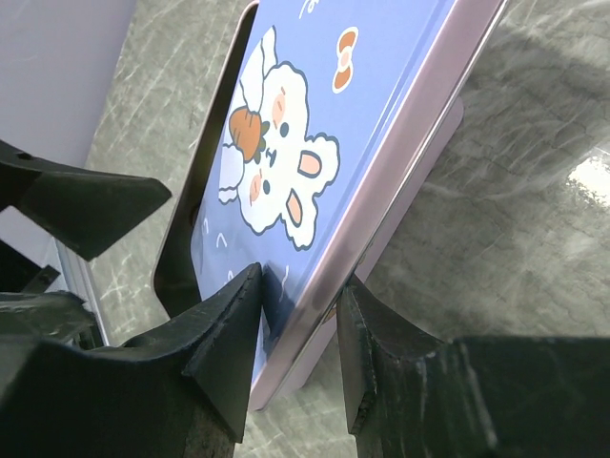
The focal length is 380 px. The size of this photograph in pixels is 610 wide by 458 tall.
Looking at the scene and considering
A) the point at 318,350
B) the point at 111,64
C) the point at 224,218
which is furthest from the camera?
the point at 111,64

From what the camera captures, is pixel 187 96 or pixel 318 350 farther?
pixel 187 96

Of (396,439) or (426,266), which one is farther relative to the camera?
(426,266)

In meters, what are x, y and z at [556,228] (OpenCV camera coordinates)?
(0.092, 0.001, 0.141)

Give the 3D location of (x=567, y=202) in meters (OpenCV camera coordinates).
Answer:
(0.095, -0.009, 0.139)

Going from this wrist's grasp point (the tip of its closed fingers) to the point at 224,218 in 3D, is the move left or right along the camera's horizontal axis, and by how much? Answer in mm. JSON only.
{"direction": "left", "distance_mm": 38}

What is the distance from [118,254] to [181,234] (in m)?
0.22

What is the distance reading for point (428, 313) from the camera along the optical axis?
174 millimetres

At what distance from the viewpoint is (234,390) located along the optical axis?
9.9 cm

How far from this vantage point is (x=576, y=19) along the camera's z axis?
0.455 ft

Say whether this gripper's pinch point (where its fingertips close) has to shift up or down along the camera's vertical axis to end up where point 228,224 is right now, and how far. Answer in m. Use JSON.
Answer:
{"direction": "up", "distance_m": 0.019}

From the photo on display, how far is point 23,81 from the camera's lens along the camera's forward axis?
0.42 m

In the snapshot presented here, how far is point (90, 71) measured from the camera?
1.454 feet

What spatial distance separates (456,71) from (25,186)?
0.711 ft

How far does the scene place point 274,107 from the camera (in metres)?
0.15

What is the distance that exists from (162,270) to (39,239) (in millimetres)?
447

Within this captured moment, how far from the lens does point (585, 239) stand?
0.14 meters

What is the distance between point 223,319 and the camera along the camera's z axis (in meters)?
0.09

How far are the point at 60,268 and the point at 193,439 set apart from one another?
1.877 ft

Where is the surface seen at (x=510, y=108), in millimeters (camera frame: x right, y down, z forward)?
(81, -49, 153)

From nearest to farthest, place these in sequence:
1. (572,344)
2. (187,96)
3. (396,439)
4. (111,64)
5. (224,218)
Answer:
(572,344) < (396,439) < (224,218) < (187,96) < (111,64)

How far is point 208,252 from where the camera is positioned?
0.20m

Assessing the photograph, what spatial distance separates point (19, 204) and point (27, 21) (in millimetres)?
301

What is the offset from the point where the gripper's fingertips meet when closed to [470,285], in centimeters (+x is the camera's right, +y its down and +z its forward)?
(7.4, 0.7, 1.2)

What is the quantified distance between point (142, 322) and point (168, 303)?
0.16 m

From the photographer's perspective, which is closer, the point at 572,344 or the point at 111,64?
the point at 572,344

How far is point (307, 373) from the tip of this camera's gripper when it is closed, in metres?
0.10
